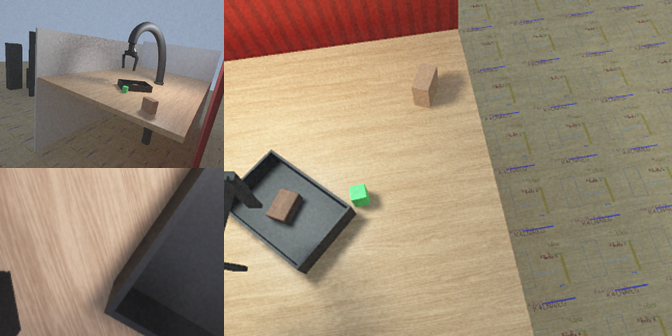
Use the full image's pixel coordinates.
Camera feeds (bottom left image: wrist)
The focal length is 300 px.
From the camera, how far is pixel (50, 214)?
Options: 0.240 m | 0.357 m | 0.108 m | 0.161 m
0.240 m

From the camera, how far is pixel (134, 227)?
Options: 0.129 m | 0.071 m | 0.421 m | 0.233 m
0.233 m

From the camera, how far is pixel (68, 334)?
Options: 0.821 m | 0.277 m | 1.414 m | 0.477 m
0.277 m

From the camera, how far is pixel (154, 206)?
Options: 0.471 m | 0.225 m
0.225 m

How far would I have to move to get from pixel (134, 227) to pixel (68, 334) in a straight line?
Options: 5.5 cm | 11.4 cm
11.4 cm

